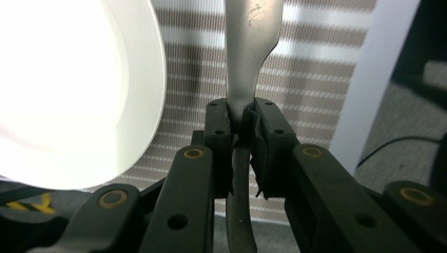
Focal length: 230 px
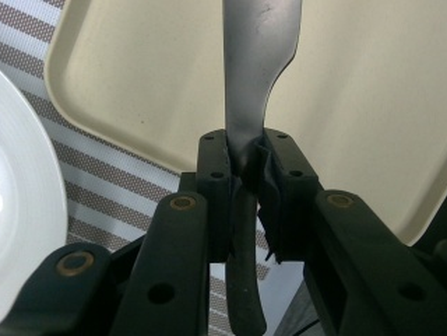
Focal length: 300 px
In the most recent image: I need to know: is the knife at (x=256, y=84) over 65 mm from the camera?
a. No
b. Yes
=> b
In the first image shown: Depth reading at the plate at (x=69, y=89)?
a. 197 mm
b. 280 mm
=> a
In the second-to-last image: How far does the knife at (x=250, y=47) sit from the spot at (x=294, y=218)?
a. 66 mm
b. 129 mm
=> a
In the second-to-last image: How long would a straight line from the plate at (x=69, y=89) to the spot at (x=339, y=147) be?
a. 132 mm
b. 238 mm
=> b
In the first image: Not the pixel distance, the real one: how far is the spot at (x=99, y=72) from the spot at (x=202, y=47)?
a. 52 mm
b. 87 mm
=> b
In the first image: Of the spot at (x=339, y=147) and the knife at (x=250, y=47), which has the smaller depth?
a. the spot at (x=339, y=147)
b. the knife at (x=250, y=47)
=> b
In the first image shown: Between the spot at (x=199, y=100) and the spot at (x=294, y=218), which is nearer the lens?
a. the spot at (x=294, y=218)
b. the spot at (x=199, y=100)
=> a
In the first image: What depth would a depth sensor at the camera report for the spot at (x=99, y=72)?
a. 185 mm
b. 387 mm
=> a
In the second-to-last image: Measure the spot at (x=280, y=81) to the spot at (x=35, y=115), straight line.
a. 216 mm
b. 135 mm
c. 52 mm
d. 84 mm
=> a
